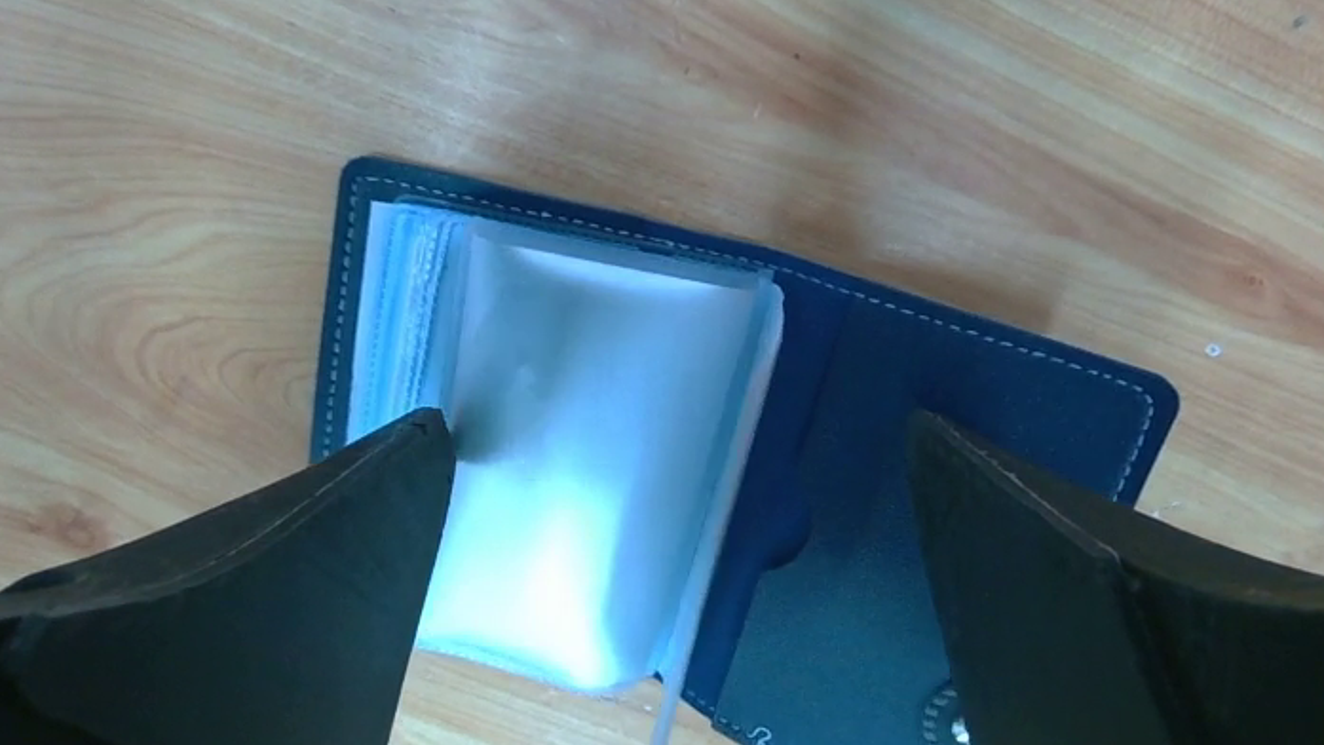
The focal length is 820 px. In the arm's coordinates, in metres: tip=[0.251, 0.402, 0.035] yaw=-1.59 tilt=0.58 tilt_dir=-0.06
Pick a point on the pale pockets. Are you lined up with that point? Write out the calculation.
Pale pockets: pixel (608, 438)
Going straight down, the gripper lands at: (651, 429)
Gap right in the picture ≈ -0.008 m
Gap up in the picture ≈ -0.001 m
Picture right, in the arm's axes = (cos(yaw), sin(yaw)) = (cos(-1.59), sin(-1.59)) = (-0.019, -1.000)
Picture up, in the arm's axes = (-sin(yaw), cos(yaw)) = (1.000, -0.019)
Move = gap right * picture right + gap up * picture up = -0.008 * (-0.019, -1.000) + (-0.001) * (1.000, -0.019) = (-0.001, 0.008) m
New position = tip + move = (0.251, 0.402) + (-0.001, 0.008) = (0.250, 0.410) m
Length of the move = sqrt((-0.001)^2 + 0.008^2) = 0.008 m
Lined up (within 0.02 m)? 0.008 < 0.02, so yes
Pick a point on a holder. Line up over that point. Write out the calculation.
Holder: pixel (1007, 400)
Going straight down, the gripper lands at: (651, 429)
Gap right in the picture ≈ 0.070 m
Gap up in the picture ≈ 0.002 m
Picture right, in the arm's axes = (cos(yaw), sin(yaw)) = (cos(-1.59), sin(-1.59)) = (-0.019, -1.000)
Picture up, in the arm's axes = (-sin(yaw), cos(yaw)) = (1.000, -0.019)
Move = gap right * picture right + gap up * picture up = 0.070 * (-0.019, -1.000) + 0.002 * (1.000, -0.019) = (0.001, -0.070) m
New position = tip + move = (0.251, 0.402) + (0.001, -0.070) = (0.252, 0.332) m
Length of the move = sqrt(0.001^2 + (-0.070)^2) = 0.070 m
Lined up already (within 0.02 m)? 0.070 >= 0.02, so no
